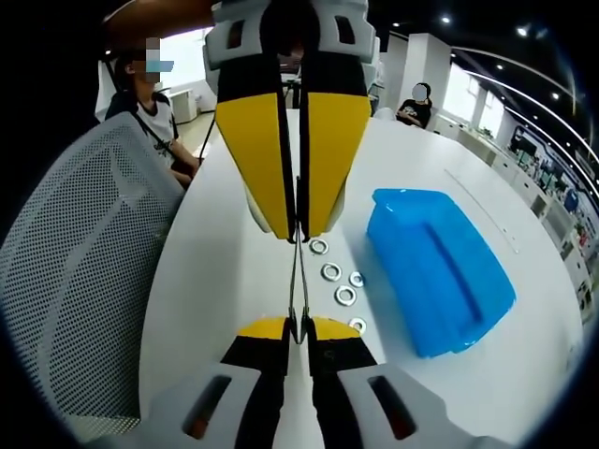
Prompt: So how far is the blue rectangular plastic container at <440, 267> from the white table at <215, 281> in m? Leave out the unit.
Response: 0.238

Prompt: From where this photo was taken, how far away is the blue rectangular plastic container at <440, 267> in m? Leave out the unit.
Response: 0.186

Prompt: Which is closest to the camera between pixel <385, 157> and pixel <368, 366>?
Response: pixel <368, 366>

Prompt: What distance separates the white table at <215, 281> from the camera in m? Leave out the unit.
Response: 0.161

